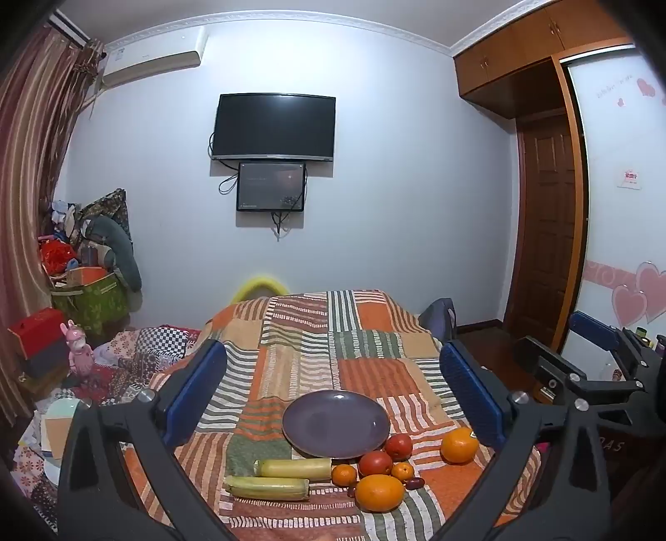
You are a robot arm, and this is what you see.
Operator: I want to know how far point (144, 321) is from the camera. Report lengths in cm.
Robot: 141 cm
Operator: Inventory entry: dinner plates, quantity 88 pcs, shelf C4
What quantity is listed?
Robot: 88 pcs
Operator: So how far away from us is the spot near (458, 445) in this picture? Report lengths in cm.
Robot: 29 cm
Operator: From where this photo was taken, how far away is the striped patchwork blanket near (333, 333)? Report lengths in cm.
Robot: 76 cm
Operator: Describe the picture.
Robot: Two gripper arms reach over a striped patchwork cover holding a dark plate, fruit and corn-like items, in a room with a screen on the wall.
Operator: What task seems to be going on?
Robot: Putting food on a plate
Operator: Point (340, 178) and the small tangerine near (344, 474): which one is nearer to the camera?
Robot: The small tangerine near (344, 474)
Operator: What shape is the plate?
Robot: Round
